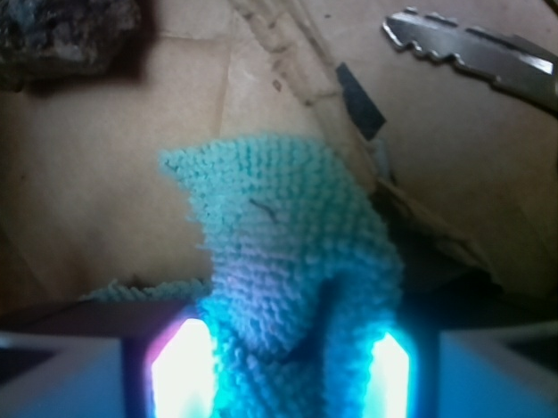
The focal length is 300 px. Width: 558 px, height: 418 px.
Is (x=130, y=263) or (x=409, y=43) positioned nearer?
(x=409, y=43)

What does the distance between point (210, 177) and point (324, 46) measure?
0.128 ft

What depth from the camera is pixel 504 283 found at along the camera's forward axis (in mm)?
74

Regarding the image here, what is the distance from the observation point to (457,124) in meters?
0.065

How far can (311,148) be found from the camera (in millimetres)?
66

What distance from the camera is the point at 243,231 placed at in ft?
0.217

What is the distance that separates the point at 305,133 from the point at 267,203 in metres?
0.019

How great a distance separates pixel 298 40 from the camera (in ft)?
0.212

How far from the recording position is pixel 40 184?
87 millimetres

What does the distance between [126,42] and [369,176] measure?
0.227 ft

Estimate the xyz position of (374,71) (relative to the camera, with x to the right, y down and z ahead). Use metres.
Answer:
(0.021, -0.030, 0.065)

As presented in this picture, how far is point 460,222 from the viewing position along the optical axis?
0.071 meters

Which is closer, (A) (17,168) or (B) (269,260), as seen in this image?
(B) (269,260)

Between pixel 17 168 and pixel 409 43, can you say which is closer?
pixel 409 43

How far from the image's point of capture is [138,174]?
8.1 cm

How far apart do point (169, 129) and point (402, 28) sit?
59 millimetres

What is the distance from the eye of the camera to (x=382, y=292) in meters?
0.061

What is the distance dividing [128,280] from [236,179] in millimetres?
55

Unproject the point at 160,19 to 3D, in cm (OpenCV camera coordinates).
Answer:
(-2.9, -4.6, 6.8)

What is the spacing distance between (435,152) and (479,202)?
0.016m

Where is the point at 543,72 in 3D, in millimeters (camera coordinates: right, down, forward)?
(57, -30, 59)
